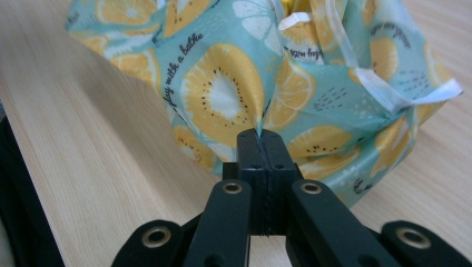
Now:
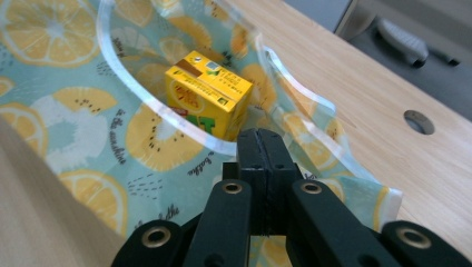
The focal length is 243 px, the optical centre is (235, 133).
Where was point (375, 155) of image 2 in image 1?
[467, 86]
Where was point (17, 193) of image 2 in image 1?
[75, 125]
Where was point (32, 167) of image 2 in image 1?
[88, 104]
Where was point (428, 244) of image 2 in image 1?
on the gripper
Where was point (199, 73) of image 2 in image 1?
out of view
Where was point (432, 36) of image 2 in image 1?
out of view
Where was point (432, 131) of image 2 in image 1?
out of view
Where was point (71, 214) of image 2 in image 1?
[124, 143]
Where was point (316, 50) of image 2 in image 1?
out of view
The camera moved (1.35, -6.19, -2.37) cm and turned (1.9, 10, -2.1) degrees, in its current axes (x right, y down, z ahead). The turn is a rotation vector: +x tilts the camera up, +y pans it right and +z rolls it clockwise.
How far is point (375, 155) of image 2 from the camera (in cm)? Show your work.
Same point in image 1: (467, 86)
Lens distortion: small
Without the rotation = (467, 86) rotated by (-1.9, -10, 2.1) degrees = (397, 107)
Parallax in y = 107 - 155 = -48 px
Pixels from centre = 107 - 133 = -26 px
Depth = (focal length * move down - pixels from centre * move ahead) / parallax = (243 * (-6.19) - (-26) * (-2.37)) / (-48) = (-1504.17 - 61.62) / (-48) = -1565.79 / (-48) = 32.6 cm
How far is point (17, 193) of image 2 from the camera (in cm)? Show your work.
Same point in image 1: (75, 125)
Lens distortion: small
Without the rotation = (75, 125) rotated by (-1.9, -10, 2.1) degrees = (6, 125)
Parallax in y = 125 - 193 = -68 px
Pixels from centre = 125 - 133 = -8 px
Depth = (focal length * move down - pixels from centre * move ahead) / parallax = (243 * (-6.19) - (-8) * (-2.37)) / (-68) = (-1504.17 - 18.96) / (-68) = -1523.13 / (-68) = 22.4 cm
